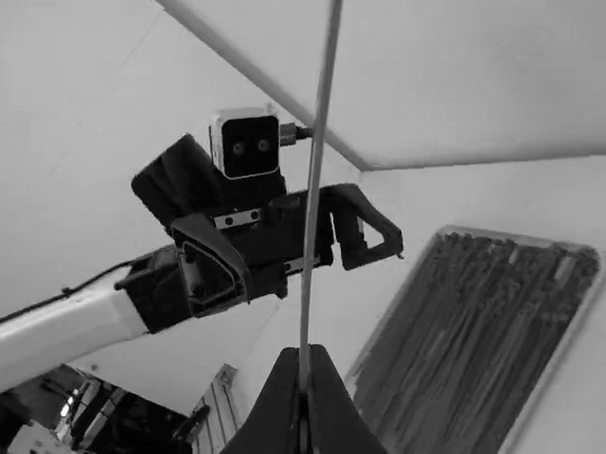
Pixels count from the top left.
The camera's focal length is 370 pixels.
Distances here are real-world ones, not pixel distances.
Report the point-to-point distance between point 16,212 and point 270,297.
About 0.577 meters

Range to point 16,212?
About 0.750 meters

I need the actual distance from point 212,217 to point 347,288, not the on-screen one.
About 0.518 meters

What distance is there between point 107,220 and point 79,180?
About 0.101 meters

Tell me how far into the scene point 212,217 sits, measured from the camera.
About 0.265 meters

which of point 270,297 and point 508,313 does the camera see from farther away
Point 270,297

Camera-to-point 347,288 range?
About 0.744 meters

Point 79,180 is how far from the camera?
About 0.780 meters

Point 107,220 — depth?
About 0.807 meters

